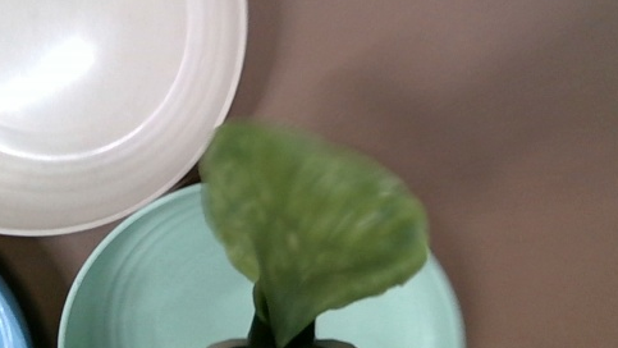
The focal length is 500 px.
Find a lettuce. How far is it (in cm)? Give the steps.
Position in the image: (315, 224)
Edges: (263, 121), (362, 299)
Size in pixels = √((362 − 263)² + (299 − 121)²) = 204 px
True size ≈ 5.7 cm
Distance = focal length × true size ÷ size in pixels = 500 × 5.7 ÷ 204 = 14.0 cm
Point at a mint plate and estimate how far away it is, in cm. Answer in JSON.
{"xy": [152, 305], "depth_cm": 24.0}
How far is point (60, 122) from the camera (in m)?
0.222
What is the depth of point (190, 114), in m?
0.210
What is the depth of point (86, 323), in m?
0.222
